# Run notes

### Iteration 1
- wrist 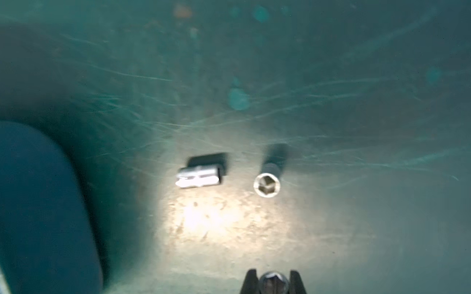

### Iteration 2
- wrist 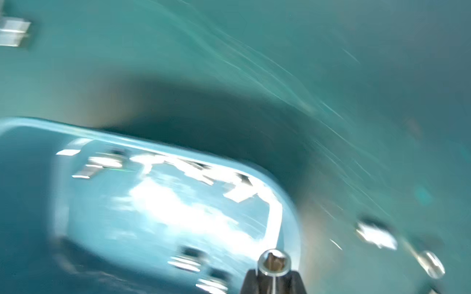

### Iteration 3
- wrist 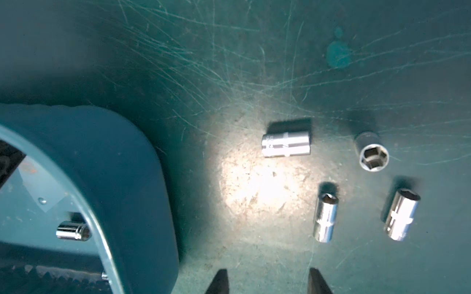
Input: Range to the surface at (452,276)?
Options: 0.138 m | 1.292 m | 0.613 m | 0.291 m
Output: 0.138 m
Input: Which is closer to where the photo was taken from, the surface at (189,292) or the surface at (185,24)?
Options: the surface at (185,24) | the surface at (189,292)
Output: the surface at (185,24)
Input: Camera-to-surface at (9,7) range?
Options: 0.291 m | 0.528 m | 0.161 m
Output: 0.161 m
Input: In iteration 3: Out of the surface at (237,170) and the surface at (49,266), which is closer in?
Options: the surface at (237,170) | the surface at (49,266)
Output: the surface at (237,170)
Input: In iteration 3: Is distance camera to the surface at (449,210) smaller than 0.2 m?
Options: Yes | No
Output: Yes
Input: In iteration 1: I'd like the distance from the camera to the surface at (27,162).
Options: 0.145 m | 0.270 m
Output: 0.145 m
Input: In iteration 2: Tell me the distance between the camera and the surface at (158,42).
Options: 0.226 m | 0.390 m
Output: 0.226 m
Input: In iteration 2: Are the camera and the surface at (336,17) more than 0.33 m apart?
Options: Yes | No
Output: No
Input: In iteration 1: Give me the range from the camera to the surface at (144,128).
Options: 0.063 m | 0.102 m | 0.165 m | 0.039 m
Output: 0.165 m
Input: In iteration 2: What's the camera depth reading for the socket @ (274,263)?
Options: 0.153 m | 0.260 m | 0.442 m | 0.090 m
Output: 0.090 m
